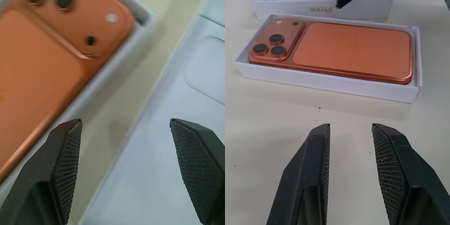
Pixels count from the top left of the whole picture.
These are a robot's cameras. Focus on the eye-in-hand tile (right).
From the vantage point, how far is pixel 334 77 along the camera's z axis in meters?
0.168

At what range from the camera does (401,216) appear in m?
0.065

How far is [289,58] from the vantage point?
0.176 meters

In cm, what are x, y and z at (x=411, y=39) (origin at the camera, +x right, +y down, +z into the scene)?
(7.7, -7.6, 19.3)

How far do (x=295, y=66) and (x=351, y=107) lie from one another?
0.213 ft

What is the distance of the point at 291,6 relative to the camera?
0.246 m

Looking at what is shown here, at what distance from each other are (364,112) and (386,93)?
0.088 ft

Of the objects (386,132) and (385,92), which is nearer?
(386,132)

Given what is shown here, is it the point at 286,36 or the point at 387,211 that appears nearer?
the point at 387,211

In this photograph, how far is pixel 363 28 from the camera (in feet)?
0.667

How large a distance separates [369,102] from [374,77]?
2.7 centimetres

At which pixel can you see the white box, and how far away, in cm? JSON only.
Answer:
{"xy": [324, 83], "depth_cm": 17.7}

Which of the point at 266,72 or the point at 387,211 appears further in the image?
the point at 266,72

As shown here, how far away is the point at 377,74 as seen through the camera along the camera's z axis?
0.539 ft

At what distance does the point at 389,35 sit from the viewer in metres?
0.196

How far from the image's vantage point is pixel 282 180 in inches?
2.54

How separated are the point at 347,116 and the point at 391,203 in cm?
10.5

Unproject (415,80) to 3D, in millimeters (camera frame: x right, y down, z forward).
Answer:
(74, -31, 178)
